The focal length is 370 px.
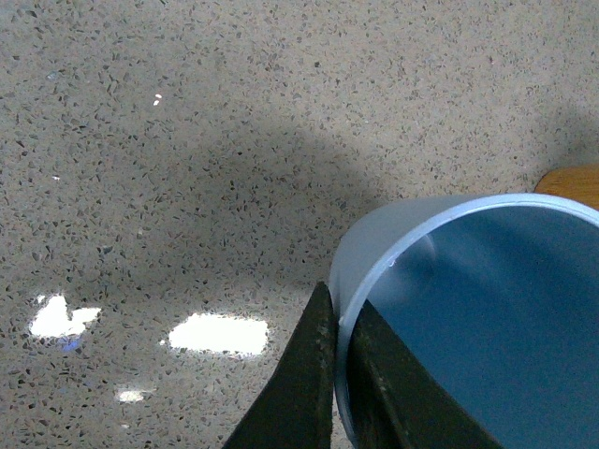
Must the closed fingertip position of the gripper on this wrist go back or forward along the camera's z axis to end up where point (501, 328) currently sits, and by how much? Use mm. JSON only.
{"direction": "forward", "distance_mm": 33}

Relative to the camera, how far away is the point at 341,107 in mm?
206

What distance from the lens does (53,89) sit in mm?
155

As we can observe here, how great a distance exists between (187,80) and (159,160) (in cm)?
4.1

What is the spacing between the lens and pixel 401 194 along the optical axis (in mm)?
220

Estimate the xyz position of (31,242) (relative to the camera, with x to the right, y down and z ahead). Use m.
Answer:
(-0.109, 0.005, 0.151)

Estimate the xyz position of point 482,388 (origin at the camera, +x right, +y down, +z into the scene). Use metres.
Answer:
(0.062, 0.054, 0.125)

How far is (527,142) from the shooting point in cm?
26.2

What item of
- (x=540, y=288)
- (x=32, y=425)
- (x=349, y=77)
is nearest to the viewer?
(x=540, y=288)

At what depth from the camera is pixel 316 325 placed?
3.22 inches

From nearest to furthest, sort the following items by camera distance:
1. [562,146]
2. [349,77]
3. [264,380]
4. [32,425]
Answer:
[32,425] < [264,380] < [349,77] < [562,146]

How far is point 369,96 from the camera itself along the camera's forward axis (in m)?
0.213

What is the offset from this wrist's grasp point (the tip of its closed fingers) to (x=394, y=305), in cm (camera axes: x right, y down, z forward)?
(3.4, 1.3, 6.8)

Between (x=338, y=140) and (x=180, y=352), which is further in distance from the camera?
(x=338, y=140)

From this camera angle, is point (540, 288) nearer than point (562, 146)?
Yes

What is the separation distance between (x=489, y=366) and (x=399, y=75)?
16.7 cm

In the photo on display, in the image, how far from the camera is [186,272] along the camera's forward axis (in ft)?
0.572

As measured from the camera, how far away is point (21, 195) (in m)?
0.150

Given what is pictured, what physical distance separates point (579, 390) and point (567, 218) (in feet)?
0.184

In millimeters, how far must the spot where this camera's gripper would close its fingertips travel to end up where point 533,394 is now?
71

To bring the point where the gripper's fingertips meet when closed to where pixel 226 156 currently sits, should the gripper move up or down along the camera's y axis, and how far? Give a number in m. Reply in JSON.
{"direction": "up", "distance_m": 0.057}

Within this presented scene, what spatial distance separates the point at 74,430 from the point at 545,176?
313 millimetres

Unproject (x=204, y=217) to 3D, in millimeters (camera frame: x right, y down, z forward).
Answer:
(-45, -6, 178)

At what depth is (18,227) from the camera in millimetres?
150

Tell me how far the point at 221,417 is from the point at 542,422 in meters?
0.134

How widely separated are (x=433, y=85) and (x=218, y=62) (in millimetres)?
133
